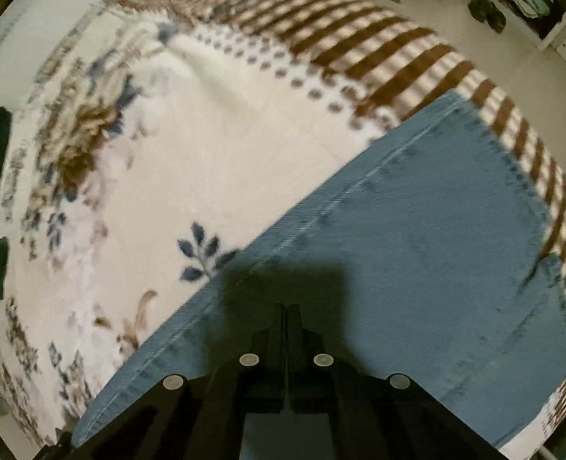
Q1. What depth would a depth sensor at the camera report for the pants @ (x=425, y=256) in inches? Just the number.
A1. 4.4

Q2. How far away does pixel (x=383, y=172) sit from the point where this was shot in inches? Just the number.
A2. 4.8

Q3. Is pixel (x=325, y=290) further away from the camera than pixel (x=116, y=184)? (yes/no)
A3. No.

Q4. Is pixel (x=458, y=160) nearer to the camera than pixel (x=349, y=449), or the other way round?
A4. pixel (x=349, y=449)

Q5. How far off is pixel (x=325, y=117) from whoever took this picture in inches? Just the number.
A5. 5.5

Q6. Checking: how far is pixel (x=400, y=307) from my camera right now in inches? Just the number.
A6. 4.4

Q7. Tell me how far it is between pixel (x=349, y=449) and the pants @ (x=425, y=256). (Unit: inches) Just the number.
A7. 4.0

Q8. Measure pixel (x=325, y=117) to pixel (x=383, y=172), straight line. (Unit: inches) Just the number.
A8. 2.0

